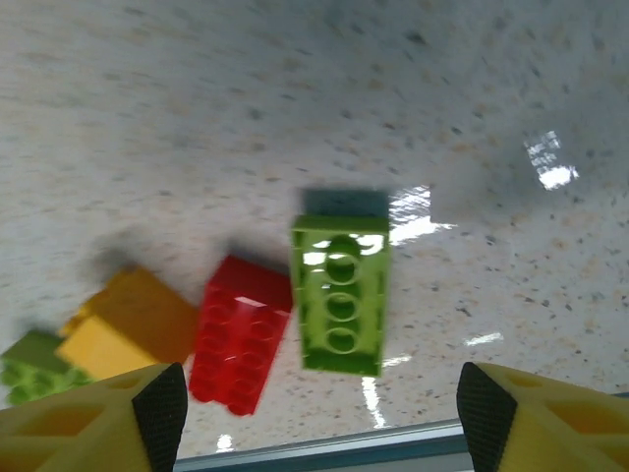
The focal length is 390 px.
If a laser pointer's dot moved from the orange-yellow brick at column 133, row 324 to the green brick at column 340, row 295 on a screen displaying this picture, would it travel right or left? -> right
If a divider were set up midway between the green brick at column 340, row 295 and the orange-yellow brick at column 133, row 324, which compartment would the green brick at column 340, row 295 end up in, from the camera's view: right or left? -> right
